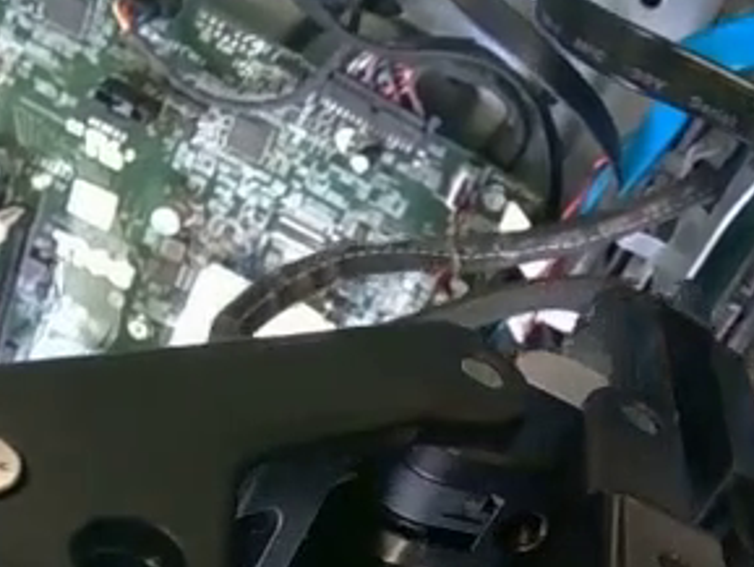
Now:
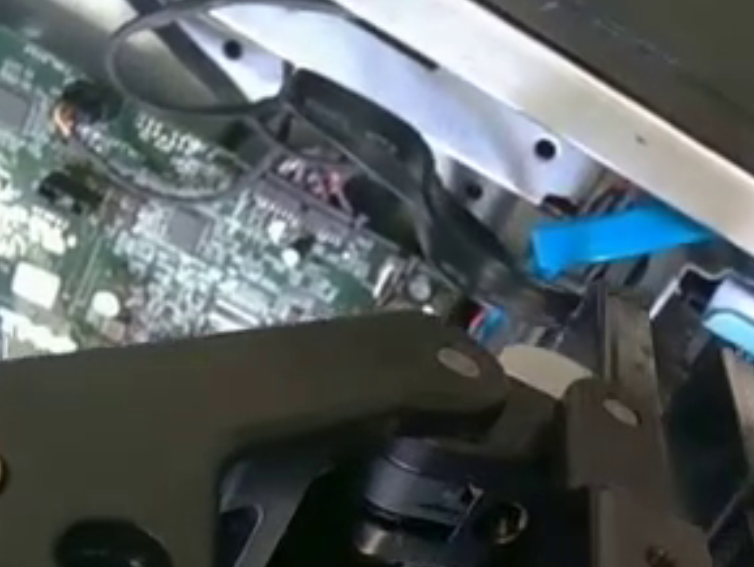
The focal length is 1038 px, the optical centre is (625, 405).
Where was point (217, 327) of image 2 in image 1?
[280, 250]
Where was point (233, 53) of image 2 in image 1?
out of view
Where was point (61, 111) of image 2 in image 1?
[119, 4]
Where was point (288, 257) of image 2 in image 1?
[356, 165]
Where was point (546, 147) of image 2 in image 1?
out of view
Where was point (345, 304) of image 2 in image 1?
[415, 220]
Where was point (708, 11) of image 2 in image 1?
out of view
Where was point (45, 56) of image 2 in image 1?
out of view
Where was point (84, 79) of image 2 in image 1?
out of view
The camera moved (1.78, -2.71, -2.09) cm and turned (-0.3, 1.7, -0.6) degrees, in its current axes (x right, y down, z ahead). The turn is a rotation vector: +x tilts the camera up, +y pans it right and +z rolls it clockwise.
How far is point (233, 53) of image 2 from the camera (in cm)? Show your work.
In image 1: out of view, so can't triangulate
Depth by eye ≈ 31.4 cm
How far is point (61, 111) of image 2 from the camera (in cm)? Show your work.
In image 1: (119, 4)
Lens distortion: small
With the camera's turn undone = (119, 4) rotated by (0.3, -1.7, 0.6) degrees = (84, -14)
Shift in y = -14 - 111 = -125 px
Pixels from centre = -14 - 405 = -419 px
Depth = (focal length × move down - pixels from centre × move ahead) / shift = (1038 × (-2.71) - (-419) × (-2.09)) / (-125) = (-2812.98 - 875.71) / (-125) = -3688.69 / (-125) = 29.5 cm
